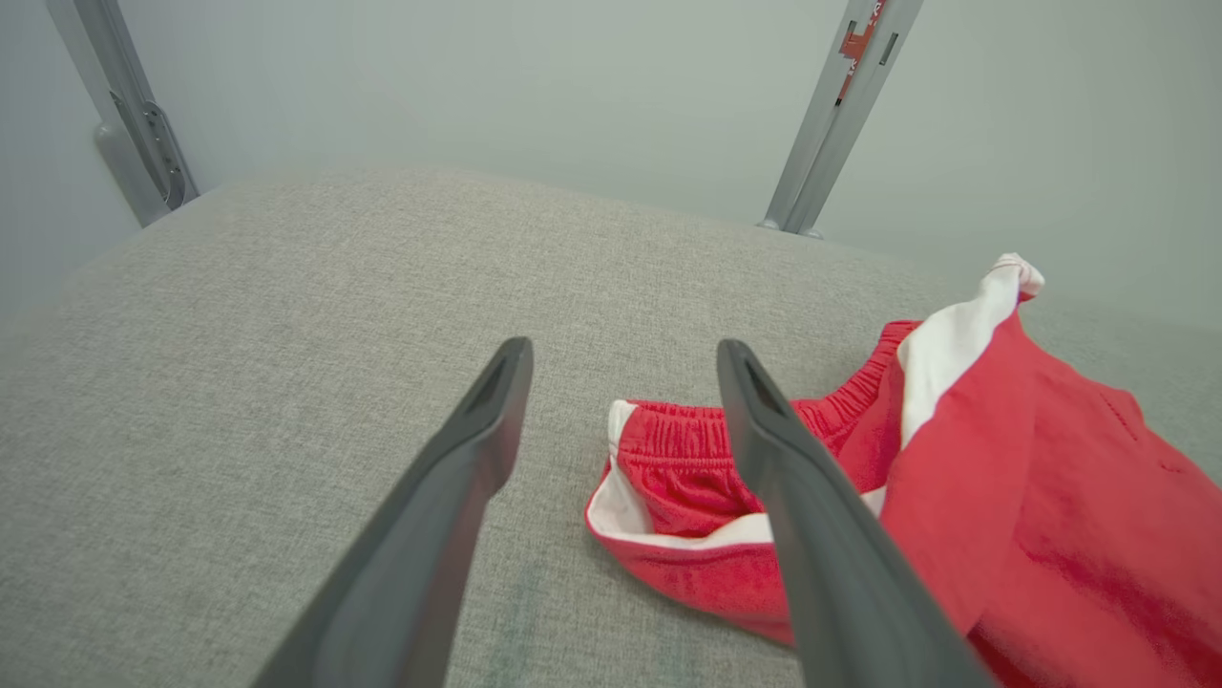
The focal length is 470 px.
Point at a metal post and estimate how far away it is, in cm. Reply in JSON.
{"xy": [832, 134], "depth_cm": 61.1}
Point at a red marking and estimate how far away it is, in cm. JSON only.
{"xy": [856, 42], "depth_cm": 54.2}
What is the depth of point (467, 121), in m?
0.672
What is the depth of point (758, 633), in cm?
15.5
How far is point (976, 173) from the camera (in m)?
0.611
